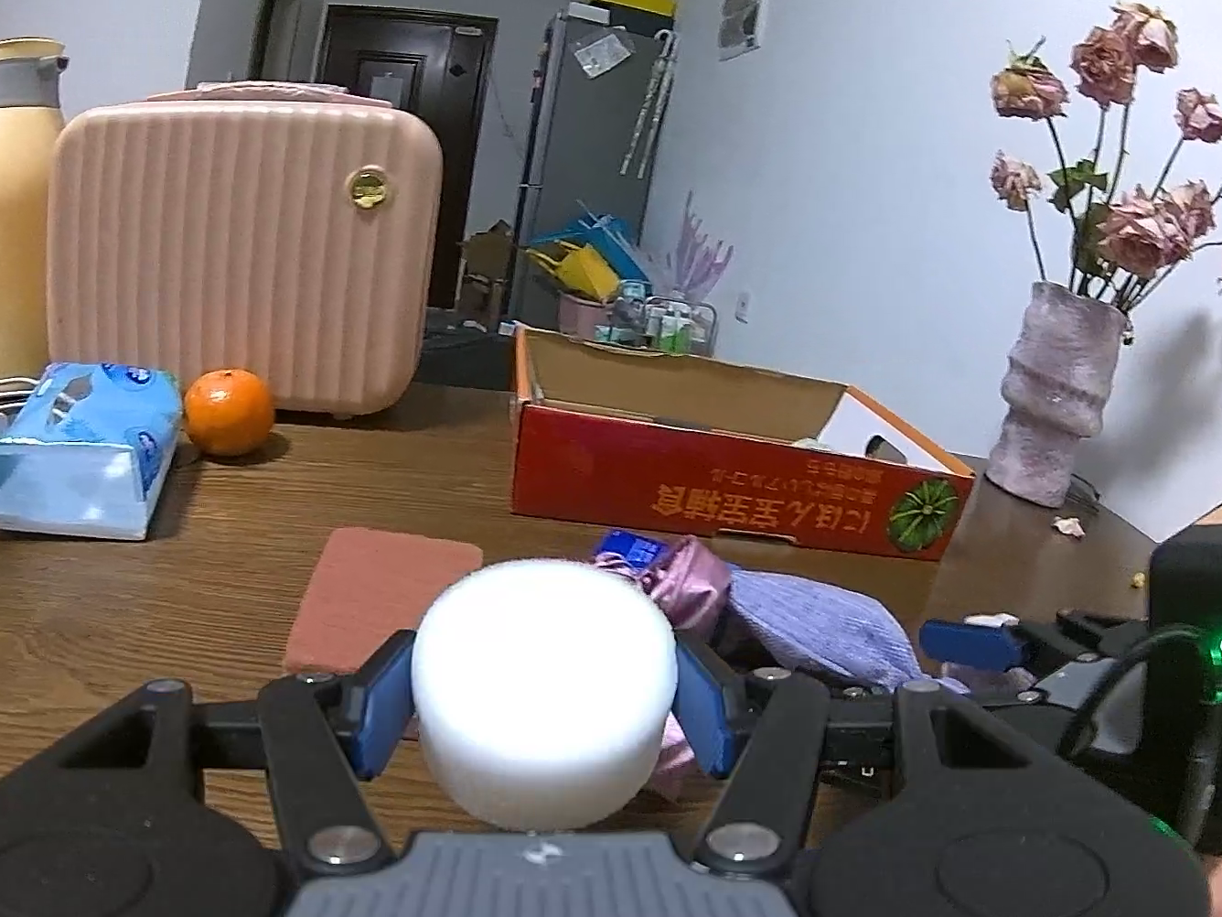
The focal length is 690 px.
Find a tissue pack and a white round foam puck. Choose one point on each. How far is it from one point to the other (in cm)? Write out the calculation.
Tissue pack: pixel (84, 455), depth ~ 28.6 cm
White round foam puck: pixel (541, 665), depth ~ 12.2 cm
Gap across the image ~ 23.4 cm
Depth gap = 28.6 - 12.2 = 16.4 cm
Total distance = sqrt(gap across the image**2 + depth gap**2) = sqrt(23.4**2 + 16.4**2) = 28.6 cm
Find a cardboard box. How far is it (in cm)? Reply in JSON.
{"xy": [623, 438], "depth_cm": 39.5}
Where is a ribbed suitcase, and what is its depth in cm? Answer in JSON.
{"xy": [221, 227], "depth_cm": 41.9}
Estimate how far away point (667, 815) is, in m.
0.218
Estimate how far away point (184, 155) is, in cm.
39.1
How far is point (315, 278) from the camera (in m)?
0.448
